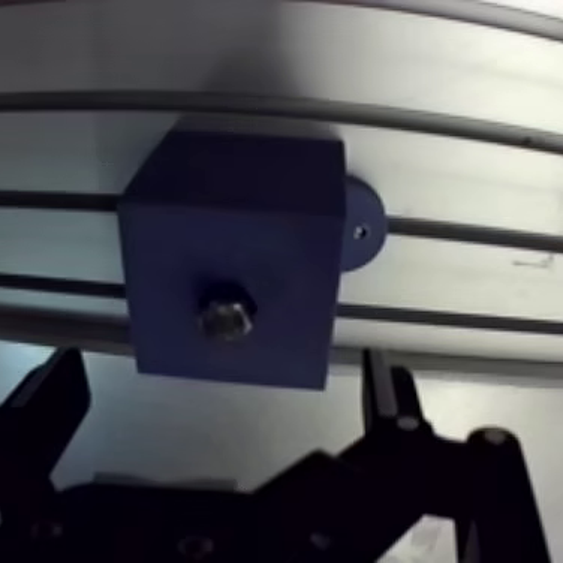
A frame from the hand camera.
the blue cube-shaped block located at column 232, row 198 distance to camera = 18.2 cm
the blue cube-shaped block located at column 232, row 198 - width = 7.2 cm
